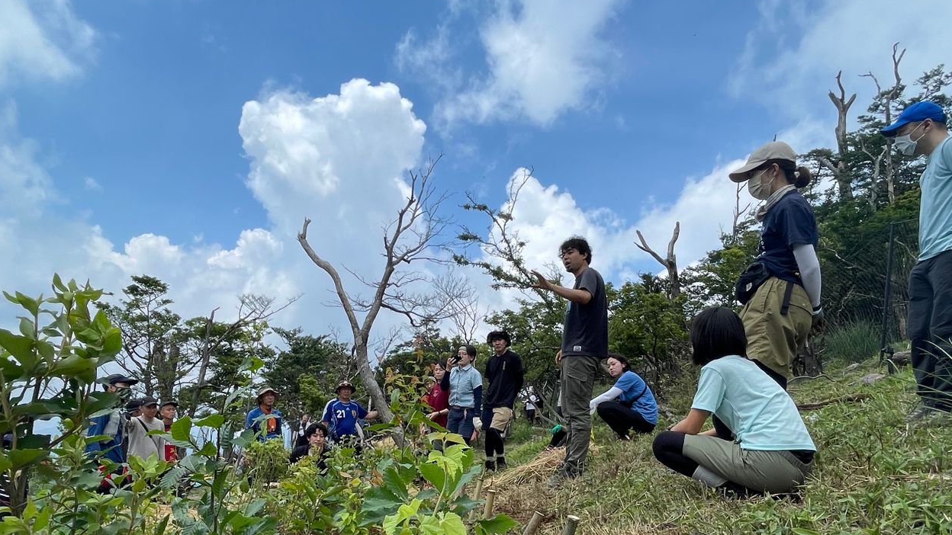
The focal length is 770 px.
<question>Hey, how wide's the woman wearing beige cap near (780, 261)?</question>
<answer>0.44 m</answer>
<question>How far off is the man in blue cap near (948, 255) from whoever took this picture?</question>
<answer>4.33 m</answer>
